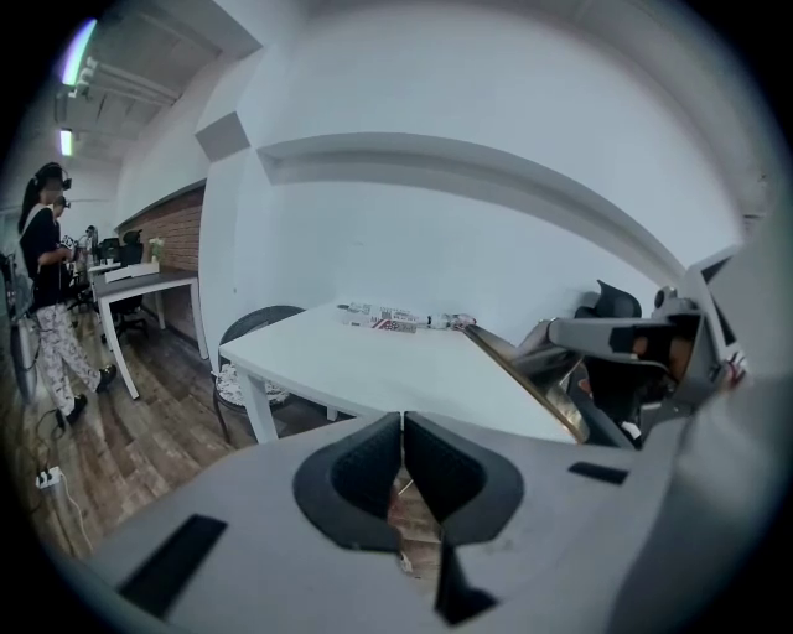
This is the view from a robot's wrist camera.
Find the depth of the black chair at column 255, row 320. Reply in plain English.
The distance from the camera to the black chair at column 255, row 320 comes out to 33.6 in.
